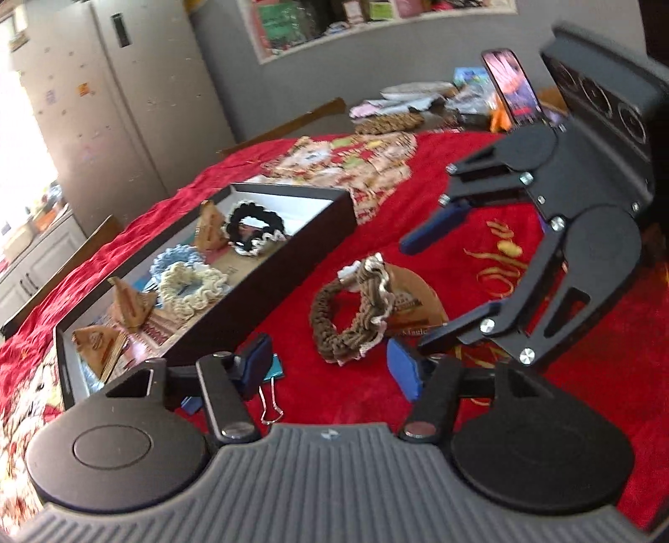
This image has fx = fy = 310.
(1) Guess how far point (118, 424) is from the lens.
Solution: 50 millimeters
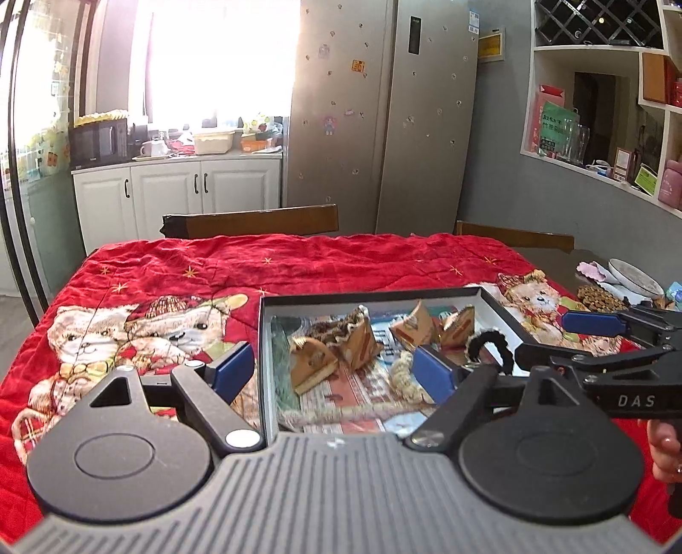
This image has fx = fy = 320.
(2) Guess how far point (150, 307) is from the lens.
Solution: 391 millimeters
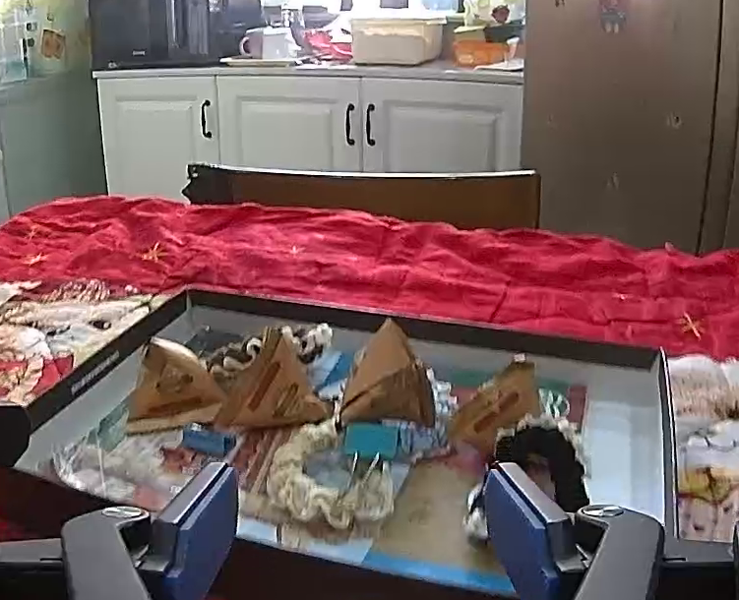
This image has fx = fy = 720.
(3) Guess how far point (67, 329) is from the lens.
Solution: 530 millimeters
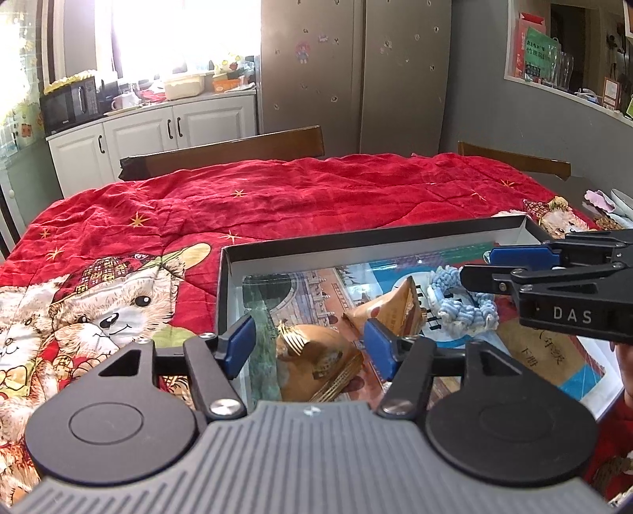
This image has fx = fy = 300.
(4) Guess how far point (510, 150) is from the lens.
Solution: 1014 millimeters
